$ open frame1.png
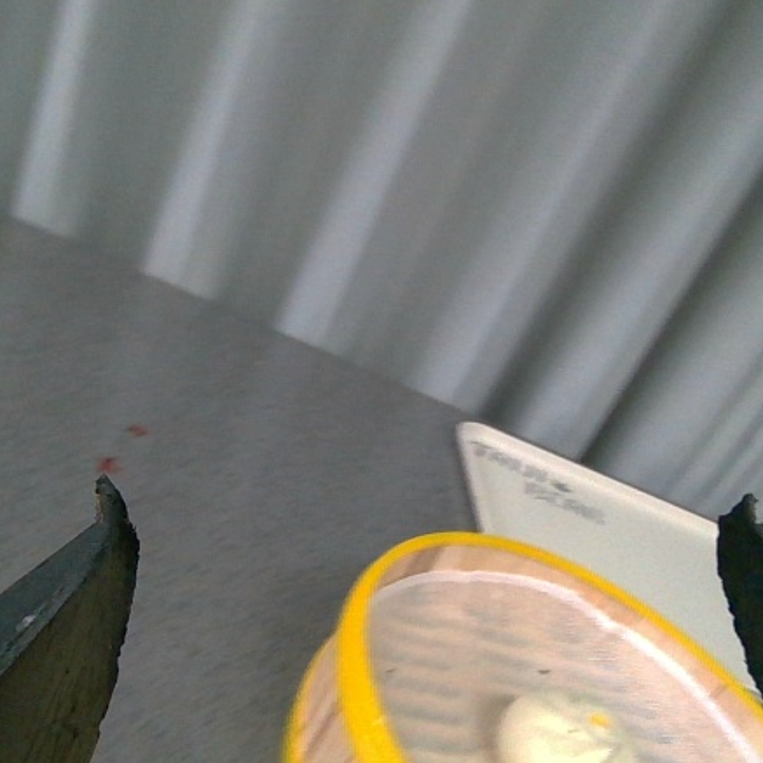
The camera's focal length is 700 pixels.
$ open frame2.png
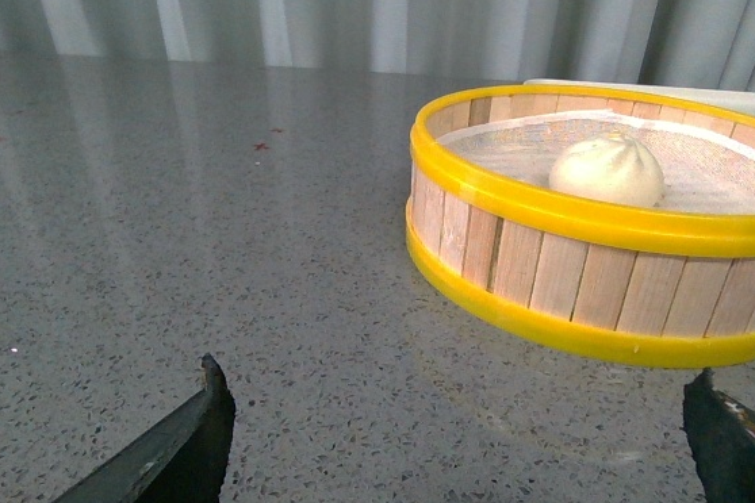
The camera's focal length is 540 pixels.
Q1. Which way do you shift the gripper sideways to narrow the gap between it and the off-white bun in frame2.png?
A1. right

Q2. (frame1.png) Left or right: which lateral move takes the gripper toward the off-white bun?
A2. right

